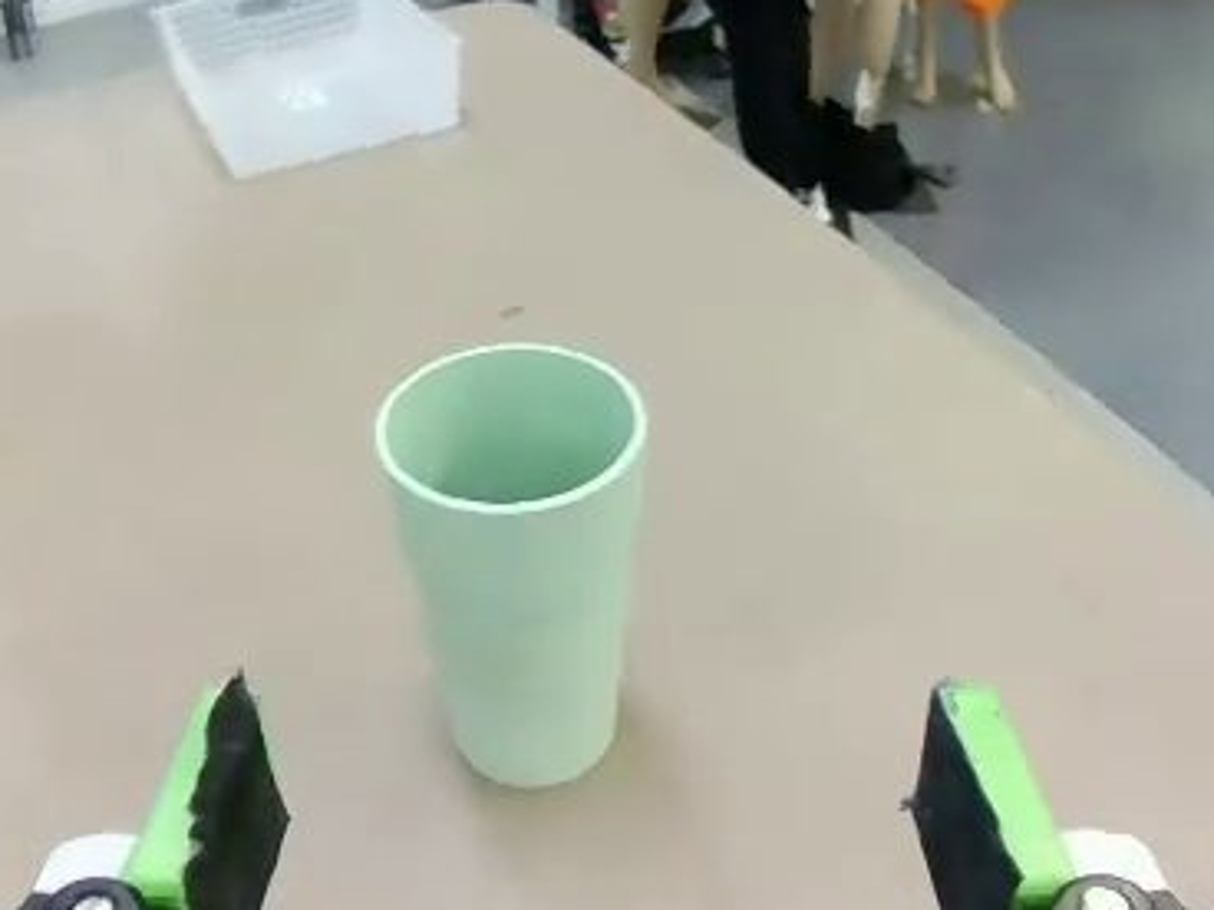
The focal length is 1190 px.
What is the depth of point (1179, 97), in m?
3.093
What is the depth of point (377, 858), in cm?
42.1
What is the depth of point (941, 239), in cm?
245.2
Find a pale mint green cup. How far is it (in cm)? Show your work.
Pixel: (516, 555)
Endpoints: (404, 554), (631, 575)
Apparent size = √((631 − 404)² + (575 − 554)²) = 228 px
Actual size ≈ 7.5 cm
Distance = focal length × actual size ÷ apparent size = 1190 × 7.5 ÷ 228 = 39.1 cm
